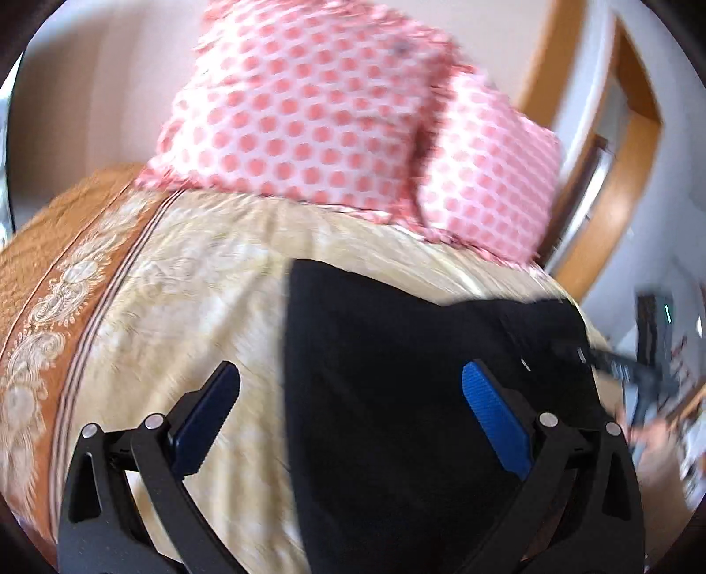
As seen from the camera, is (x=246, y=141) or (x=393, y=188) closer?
(x=246, y=141)

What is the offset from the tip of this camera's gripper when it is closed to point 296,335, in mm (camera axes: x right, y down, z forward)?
(-41, 0, 66)

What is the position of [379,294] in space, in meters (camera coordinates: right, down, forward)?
(0.026, 0.006, 0.258)

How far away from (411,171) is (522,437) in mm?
567

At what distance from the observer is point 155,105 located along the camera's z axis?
0.346 m

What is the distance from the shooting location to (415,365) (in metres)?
0.208

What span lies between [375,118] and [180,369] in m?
0.449

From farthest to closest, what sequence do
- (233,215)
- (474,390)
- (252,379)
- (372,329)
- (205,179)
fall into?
(205,179), (233,215), (372,329), (252,379), (474,390)

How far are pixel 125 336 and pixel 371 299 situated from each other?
212 mm

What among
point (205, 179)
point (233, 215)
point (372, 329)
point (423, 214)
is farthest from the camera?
point (423, 214)

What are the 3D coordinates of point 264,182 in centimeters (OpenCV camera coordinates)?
(-13.9, -16.8, 39.1)

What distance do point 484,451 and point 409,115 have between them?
50.5 cm

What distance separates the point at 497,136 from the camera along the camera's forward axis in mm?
433

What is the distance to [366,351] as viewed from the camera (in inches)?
8.15

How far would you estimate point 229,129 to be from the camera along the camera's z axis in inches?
13.17

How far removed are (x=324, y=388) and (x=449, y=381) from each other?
0.337 ft

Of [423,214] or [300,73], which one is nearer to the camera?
[300,73]

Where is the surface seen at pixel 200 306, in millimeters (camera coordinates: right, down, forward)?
(-123, 14, 197)

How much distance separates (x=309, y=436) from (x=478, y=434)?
0.418 ft

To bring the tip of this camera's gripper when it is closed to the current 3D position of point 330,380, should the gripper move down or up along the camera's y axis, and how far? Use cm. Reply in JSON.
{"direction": "down", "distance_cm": 2.9}

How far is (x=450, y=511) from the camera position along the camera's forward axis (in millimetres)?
118

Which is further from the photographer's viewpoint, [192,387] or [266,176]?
[266,176]

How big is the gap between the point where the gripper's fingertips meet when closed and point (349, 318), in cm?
8.9

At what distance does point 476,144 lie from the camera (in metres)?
0.446

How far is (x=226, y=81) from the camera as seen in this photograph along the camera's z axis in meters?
0.302

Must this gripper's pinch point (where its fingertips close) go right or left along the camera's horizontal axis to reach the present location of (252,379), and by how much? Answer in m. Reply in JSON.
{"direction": "left", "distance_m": 0.066}

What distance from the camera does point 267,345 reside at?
193 millimetres
